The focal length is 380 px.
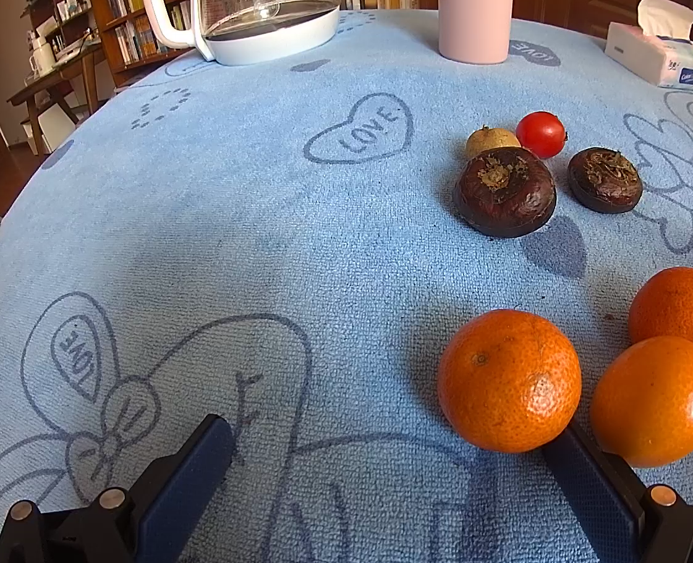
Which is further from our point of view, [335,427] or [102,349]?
[102,349]

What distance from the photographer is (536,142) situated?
171 mm

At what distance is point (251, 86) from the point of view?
267mm

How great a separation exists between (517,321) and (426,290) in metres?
0.051

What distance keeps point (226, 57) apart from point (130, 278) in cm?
28.1

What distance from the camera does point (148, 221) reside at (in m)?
0.179

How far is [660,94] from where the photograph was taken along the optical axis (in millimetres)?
240

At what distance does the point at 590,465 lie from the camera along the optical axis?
0.222 feet

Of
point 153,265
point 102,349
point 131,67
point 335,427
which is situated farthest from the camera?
point 131,67

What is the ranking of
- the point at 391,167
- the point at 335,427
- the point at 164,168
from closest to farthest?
the point at 335,427 < the point at 391,167 < the point at 164,168

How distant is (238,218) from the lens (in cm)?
17.1

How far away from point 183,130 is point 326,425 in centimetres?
22.5

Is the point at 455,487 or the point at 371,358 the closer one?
the point at 455,487

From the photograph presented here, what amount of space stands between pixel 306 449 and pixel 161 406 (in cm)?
5.5

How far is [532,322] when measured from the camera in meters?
0.086

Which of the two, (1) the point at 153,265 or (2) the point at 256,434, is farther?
(1) the point at 153,265

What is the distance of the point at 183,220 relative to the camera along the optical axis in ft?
0.576

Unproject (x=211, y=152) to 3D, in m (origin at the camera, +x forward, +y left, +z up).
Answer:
(0.212, 0.083, 0.079)

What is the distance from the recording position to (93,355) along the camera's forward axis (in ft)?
0.432

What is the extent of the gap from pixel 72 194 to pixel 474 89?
28.8cm

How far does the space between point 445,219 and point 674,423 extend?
11.9 centimetres

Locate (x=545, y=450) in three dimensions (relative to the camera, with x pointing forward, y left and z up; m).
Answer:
(0.090, -0.056, -0.048)

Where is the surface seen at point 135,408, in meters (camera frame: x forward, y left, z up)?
(0.116, 0.077, -0.043)
